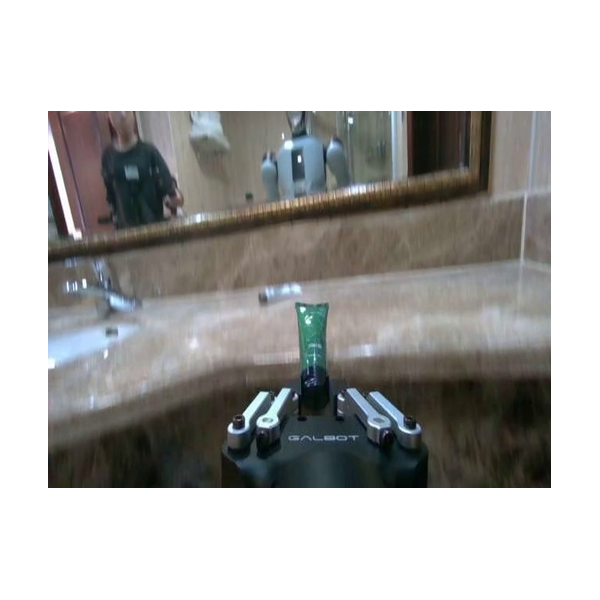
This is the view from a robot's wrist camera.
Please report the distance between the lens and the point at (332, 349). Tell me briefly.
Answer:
13.7 inches, roughly.
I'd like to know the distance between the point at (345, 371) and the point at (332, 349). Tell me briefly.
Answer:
Straight line: 1.1 inches.
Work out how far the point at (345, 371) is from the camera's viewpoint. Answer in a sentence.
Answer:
It's about 13.3 inches away.
